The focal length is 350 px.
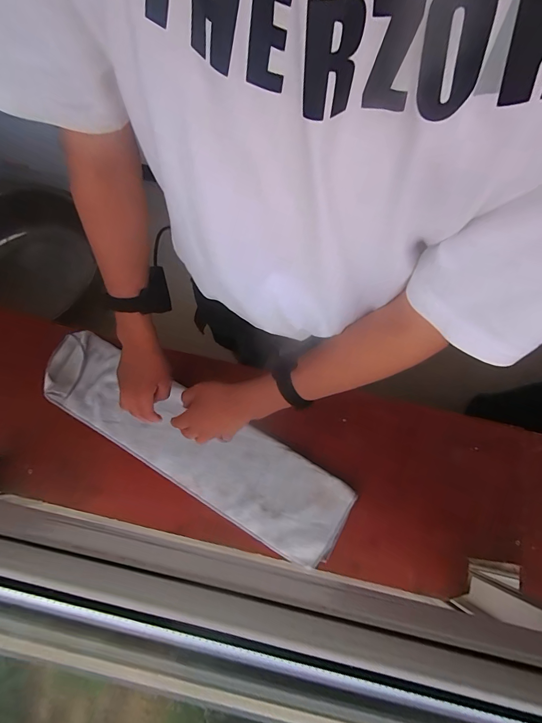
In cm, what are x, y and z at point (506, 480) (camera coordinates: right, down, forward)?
(43.8, 22.1, 65.3)

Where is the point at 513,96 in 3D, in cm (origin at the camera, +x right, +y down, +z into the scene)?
(9.5, -10.3, 13.7)

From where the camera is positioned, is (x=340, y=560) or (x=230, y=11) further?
(x=340, y=560)

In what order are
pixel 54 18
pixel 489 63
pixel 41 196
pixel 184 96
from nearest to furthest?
1. pixel 489 63
2. pixel 184 96
3. pixel 54 18
4. pixel 41 196

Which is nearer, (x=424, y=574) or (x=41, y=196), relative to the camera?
(x=424, y=574)

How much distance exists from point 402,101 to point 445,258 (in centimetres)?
12.8

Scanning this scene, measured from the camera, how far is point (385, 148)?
17.5 centimetres

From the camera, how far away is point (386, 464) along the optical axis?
63.3 centimetres

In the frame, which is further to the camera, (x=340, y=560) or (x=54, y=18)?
(x=340, y=560)

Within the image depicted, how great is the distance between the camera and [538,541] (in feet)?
1.97

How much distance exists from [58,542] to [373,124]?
2.361 feet

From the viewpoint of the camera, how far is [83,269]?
52.95 inches

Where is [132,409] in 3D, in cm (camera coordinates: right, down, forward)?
(-21.7, 7.5, 55.2)

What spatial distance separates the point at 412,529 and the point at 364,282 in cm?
48.8

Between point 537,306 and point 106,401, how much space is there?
646 mm

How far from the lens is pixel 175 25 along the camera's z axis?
0.17m

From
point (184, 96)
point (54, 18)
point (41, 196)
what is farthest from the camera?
point (41, 196)

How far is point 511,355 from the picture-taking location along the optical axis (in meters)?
0.26

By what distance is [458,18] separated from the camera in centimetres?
12.1

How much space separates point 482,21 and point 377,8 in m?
0.04

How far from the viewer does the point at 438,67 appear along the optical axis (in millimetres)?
135

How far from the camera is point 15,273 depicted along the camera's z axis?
4.683 ft

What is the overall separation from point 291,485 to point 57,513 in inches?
16.22
